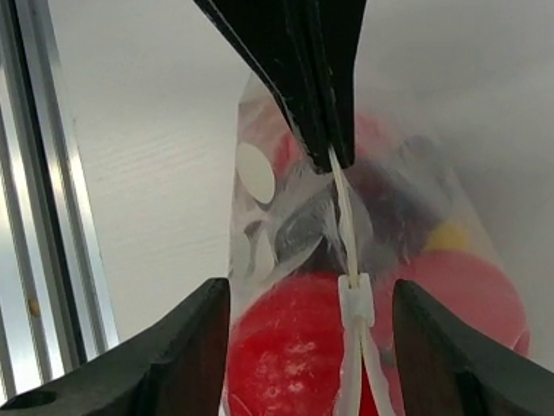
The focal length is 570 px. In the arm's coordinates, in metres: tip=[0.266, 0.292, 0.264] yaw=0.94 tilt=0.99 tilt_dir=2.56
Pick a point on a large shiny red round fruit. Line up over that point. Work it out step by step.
Large shiny red round fruit: at (286, 342)
Going straight down, the gripper lands at: (325, 288)
Gap right in the picture ≈ -0.014 m
Gap up in the picture ≈ -0.020 m
Picture right, in the arm's axes = (cos(yaw), sin(yaw)) = (cos(0.94), sin(0.94)) = (0.590, 0.808)
Picture up, in the arm's axes = (-sin(yaw), cos(yaw)) = (-0.808, 0.590)
Move = gap right × picture right + gap up × picture up = -0.014 × (0.590, 0.808) + (-0.020) × (-0.808, 0.590) = (0.008, -0.023) m
New position = tip + move = (0.266, 0.292) + (0.008, -0.023) = (0.274, 0.269) m
Distance to move = √(0.008² + (-0.023)²) = 0.024 m
Already lined up (within 0.02 m)? 0.024 ≥ 0.02, so no
